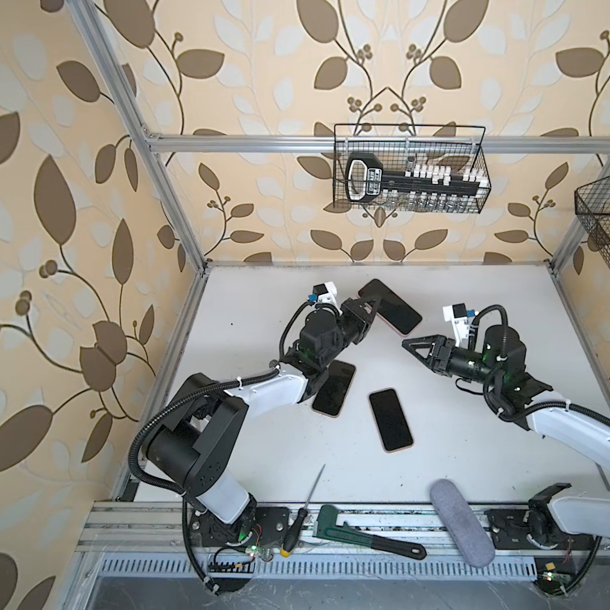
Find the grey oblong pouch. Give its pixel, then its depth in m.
(459, 516), 0.733 m
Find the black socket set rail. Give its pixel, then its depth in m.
(366, 180), 0.852 m
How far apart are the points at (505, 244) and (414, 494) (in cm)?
80.1
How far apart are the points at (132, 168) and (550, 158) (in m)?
1.064
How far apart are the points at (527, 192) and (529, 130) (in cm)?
19.1
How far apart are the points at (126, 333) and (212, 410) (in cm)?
52.1
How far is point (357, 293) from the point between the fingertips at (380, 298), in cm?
5.3
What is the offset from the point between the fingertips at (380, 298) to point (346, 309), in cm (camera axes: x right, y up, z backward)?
-7.3, -2.3, 7.7
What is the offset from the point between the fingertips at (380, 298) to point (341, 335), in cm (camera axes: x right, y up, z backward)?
-8.2, -7.3, 9.0
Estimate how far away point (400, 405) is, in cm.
91.3
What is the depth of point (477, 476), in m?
0.824
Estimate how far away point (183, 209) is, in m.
1.108
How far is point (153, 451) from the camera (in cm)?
46.8
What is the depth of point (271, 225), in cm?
114.4
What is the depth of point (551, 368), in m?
0.989
